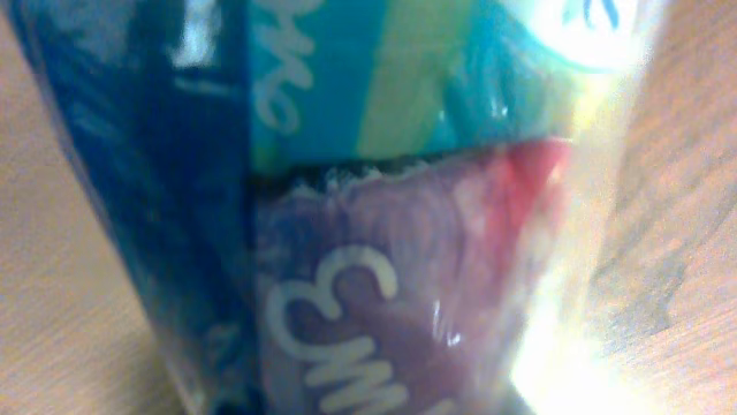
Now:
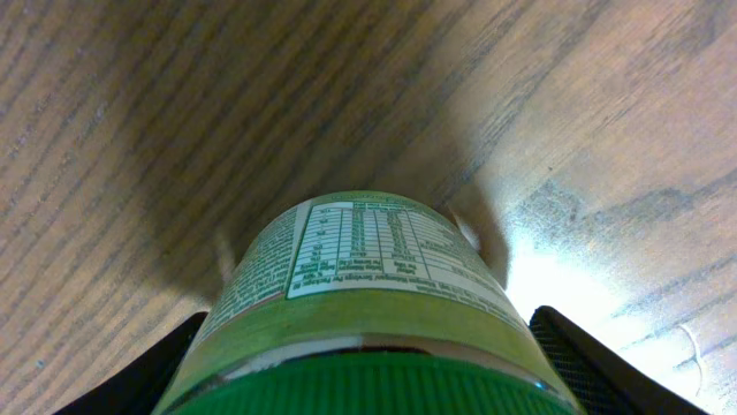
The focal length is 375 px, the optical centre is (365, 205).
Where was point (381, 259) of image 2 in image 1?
out of view
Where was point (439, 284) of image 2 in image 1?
out of view
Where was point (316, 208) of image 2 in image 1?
out of view
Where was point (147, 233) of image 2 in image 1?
out of view
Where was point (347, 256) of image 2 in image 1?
out of view
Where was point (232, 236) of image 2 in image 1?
out of view
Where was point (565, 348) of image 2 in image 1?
on the gripper
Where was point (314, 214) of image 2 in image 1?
out of view
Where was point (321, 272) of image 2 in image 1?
out of view
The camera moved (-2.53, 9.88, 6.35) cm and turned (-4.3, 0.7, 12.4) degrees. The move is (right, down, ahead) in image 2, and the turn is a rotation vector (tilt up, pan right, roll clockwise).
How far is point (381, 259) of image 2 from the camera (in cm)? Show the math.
Match in image 1: out of view, so can't triangulate
Estimated depth: about 7.0 cm
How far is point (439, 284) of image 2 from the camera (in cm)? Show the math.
Match in image 1: out of view, so can't triangulate
Estimated depth: about 6.8 cm
